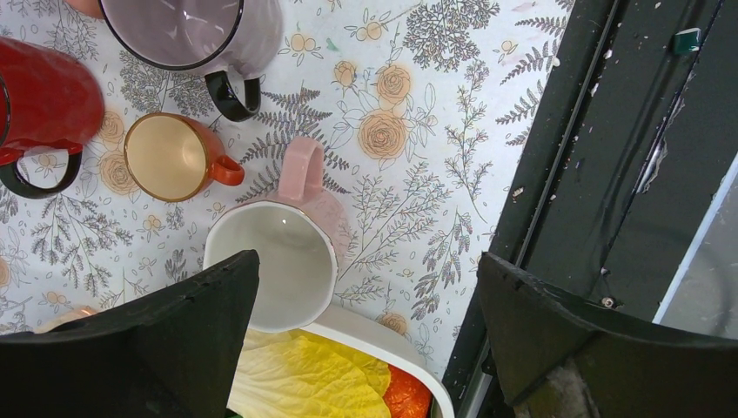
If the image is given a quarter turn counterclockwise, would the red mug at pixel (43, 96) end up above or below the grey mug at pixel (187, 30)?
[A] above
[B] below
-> B
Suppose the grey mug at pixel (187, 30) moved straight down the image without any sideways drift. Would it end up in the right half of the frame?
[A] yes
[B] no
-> B
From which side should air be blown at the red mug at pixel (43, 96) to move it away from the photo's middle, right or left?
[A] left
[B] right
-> B
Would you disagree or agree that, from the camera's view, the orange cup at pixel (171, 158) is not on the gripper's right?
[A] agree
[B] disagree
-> A
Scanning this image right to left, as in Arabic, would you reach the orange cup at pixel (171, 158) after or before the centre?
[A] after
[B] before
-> A
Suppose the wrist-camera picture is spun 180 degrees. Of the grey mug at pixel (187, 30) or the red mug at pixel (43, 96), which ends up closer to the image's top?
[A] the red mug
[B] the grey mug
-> A
